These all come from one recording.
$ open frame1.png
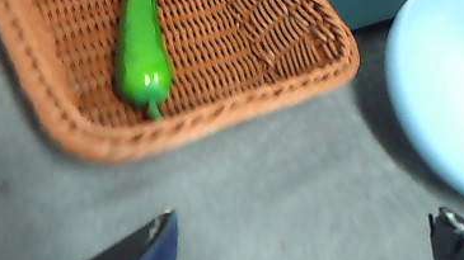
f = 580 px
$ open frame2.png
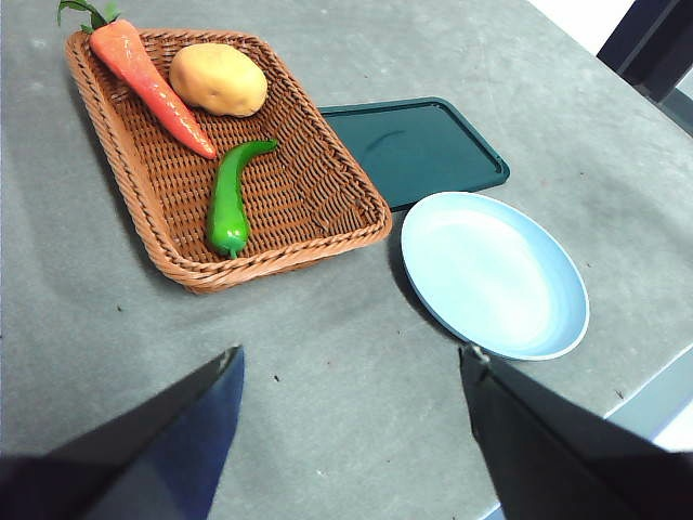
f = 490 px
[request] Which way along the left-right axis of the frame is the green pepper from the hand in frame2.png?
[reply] Left
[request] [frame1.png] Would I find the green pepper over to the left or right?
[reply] Left
